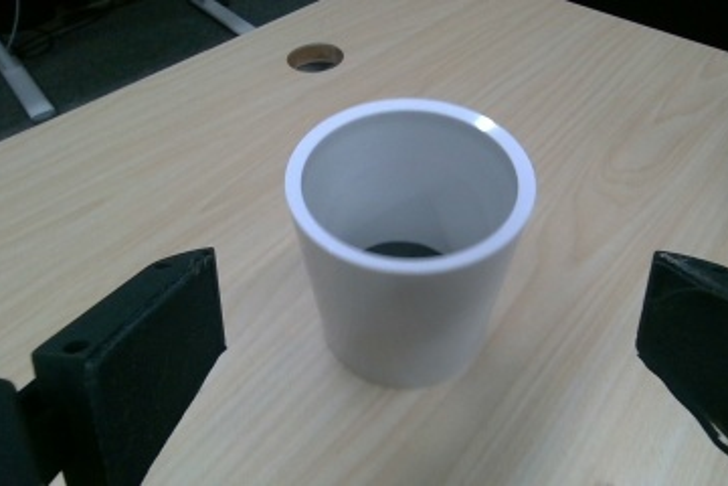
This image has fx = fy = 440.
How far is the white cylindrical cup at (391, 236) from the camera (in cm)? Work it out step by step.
True span ≈ 11.8 cm
Opposite edges: (346, 362), (441, 102)
Span in pixels = √((441 − 346)² + (362 − 102)²) = 277 px
Distance = focal length × true span / span in pixels = 440 × 11.8 / 277 = 18.7 cm
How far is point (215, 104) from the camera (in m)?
0.339
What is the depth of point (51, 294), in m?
0.233
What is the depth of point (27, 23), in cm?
166.0
